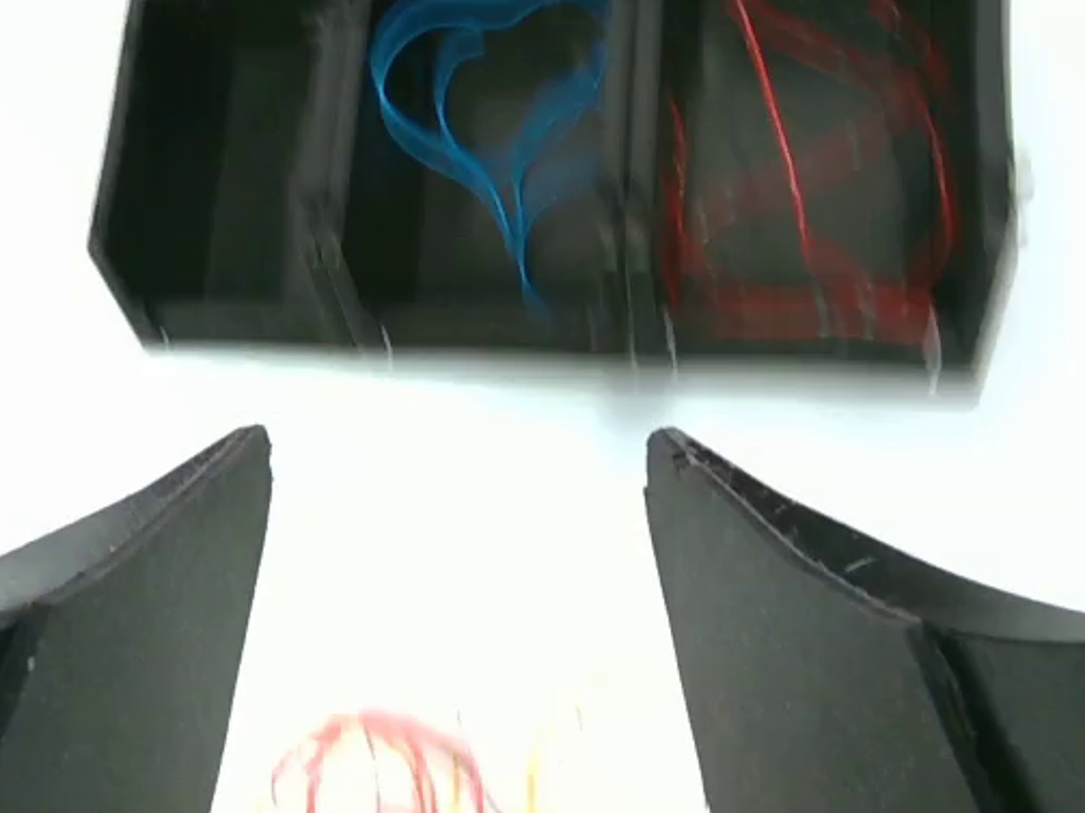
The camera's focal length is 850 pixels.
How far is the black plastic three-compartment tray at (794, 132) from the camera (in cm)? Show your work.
Real span ≈ 35.9 cm
Opposite edges: (110, 133), (1005, 113)
Span in pixels = √((1005 - 110)² + (133 - 113)²) = 895 px
Distance = focal length · real span / span in pixels = 850 · 35.9 / 895 = 34.1 cm
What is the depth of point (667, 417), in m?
0.36
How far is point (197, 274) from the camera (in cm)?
43.4
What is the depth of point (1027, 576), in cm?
30.7
